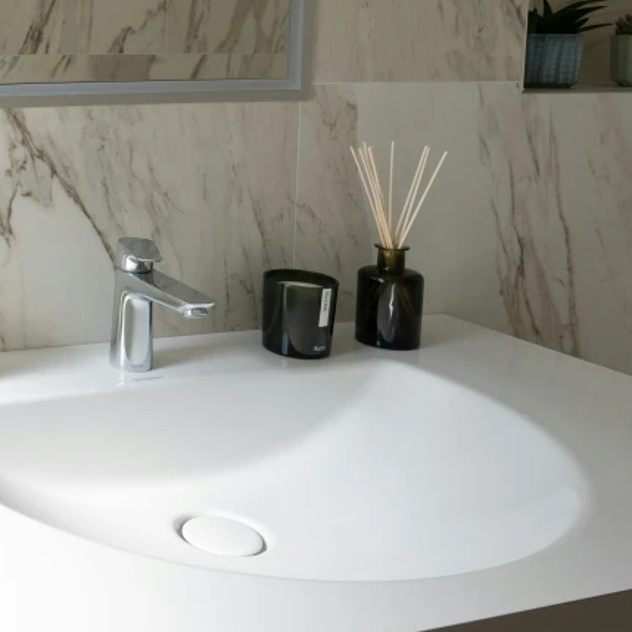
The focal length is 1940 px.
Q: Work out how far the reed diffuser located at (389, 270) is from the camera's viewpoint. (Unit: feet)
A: 6.7ft
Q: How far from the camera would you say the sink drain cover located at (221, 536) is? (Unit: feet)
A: 5.8ft
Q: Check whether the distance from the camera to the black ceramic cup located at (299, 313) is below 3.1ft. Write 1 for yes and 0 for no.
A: 0
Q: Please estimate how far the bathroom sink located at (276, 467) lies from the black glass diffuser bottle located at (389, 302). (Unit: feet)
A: 0.8ft
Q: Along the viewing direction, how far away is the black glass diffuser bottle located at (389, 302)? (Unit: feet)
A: 6.6ft
